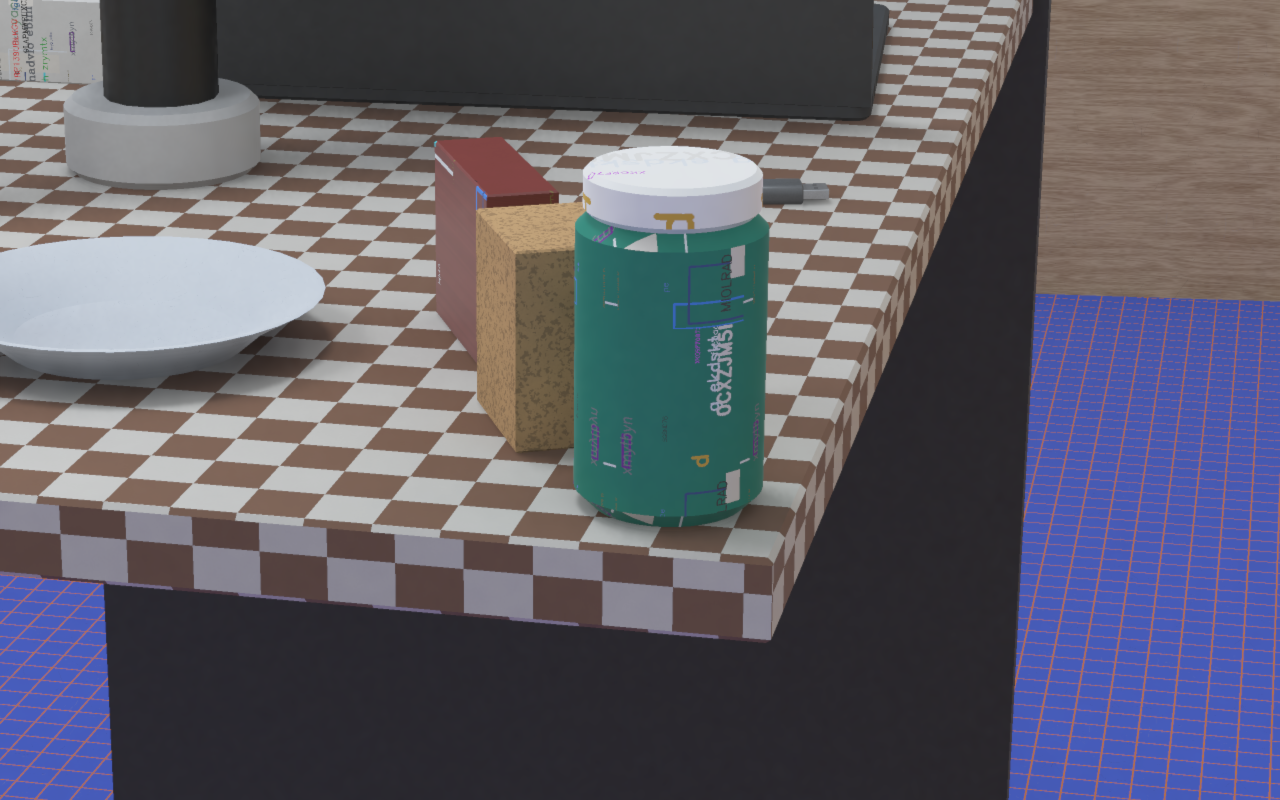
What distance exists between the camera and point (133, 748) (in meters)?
2.283

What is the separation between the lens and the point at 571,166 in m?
1.504

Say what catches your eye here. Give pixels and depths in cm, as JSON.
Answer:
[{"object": "laptop", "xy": [564, 54], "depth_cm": 159.2}, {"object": "plate", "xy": [144, 304], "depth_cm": 127.4}]

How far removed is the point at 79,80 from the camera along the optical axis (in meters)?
1.651

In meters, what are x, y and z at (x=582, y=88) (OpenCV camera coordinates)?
(-0.029, -0.157, 1.602)

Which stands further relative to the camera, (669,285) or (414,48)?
(414,48)

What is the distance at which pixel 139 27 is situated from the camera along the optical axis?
144.7 cm

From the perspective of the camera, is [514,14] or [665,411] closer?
[665,411]

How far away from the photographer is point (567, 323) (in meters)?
1.113

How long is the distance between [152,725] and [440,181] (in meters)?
1.103

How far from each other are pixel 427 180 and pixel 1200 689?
6.271 feet

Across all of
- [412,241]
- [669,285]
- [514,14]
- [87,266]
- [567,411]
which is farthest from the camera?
[514,14]

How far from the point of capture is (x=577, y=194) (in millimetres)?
1456

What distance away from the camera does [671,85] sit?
1.595 metres

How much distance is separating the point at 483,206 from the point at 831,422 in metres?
0.153

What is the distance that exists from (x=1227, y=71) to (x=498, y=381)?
340.9 centimetres

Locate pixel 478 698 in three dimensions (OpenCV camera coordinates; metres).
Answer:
(-0.112, 0.208, 2.215)

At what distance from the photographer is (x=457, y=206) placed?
1227 mm
